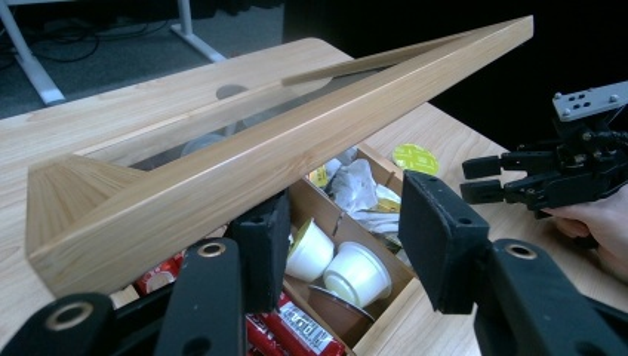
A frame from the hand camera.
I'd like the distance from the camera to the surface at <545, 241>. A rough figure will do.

Around 36cm.

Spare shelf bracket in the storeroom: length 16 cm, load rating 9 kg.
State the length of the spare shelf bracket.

16 cm

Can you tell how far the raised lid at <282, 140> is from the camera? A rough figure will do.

Around 8cm.

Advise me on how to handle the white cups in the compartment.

Grip them gently by the sides so that they don't get crushed.

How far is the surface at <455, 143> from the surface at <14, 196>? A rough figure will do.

Around 51cm.

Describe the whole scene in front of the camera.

A wooden box with compartments sits on a light wood table, its framed clear lid tilted open above it. Inside are white cups, red packets and some crumpled clear plastic. Black gripper fingers reach in from the bottom edge, and a hand holds another black gripper on the right.

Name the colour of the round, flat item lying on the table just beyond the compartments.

It is yellow-green.

